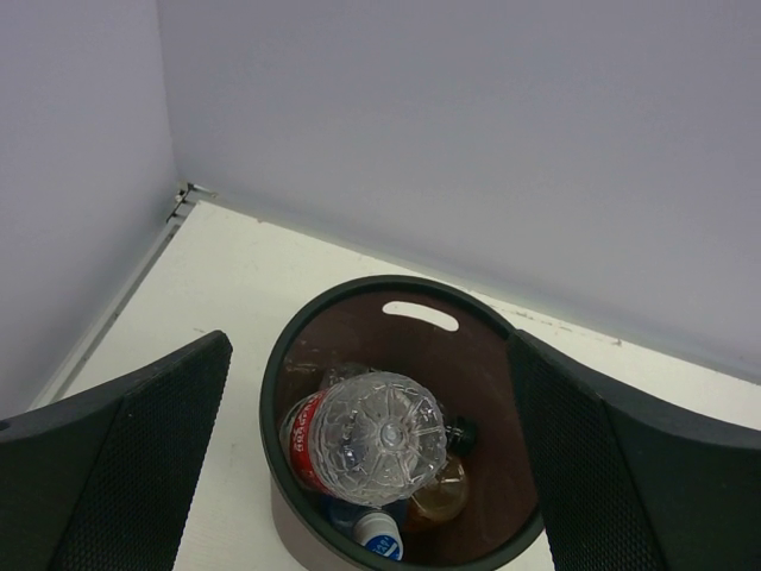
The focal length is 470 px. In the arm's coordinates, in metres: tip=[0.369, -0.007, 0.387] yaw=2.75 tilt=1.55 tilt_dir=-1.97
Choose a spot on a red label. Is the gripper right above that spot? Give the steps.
Red label: pixel (302, 439)
Spot straight below the gripper: (324, 457)
Error right in the picture ≈ -0.009 m
Error up in the picture ≈ 0.018 m
Picture right, in the arm's axes = (cos(yaw), sin(yaw)) = (cos(2.75), sin(2.75)) = (-0.924, 0.382)
Picture up, in the arm's axes = (-sin(yaw), cos(yaw)) = (-0.382, -0.924)
Move = error right · picture right + error up · picture up = -0.009 · (-0.924, 0.382) + 0.018 · (-0.382, -0.924) = (0.001, -0.020) m
New position = tip + move = (0.369, -0.007) + (0.001, -0.020) = (0.370, -0.027) m
Distance to move = √(0.001² + (-0.020)²) = 0.02002 m
Lined up (within 0.02 m)? 0.02002 ≥ 0.02, so no
